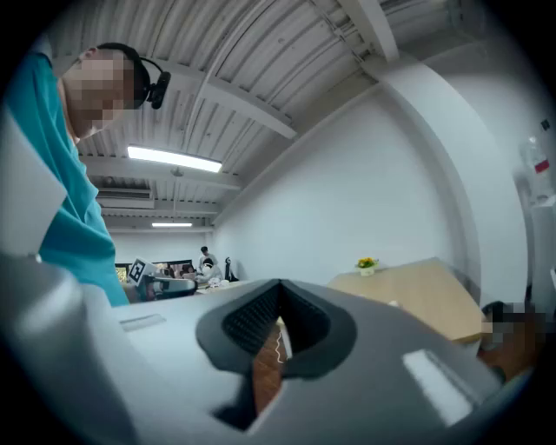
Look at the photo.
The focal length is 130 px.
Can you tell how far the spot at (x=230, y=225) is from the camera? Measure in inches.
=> 136.3 inches
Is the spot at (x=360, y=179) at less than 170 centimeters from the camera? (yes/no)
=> yes
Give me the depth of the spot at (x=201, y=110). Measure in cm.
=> 121.9 centimeters
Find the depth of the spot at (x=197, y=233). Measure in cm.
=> 460.9 centimeters
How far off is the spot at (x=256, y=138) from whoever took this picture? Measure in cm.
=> 190.6 centimeters
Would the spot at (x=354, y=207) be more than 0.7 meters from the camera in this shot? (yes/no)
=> yes
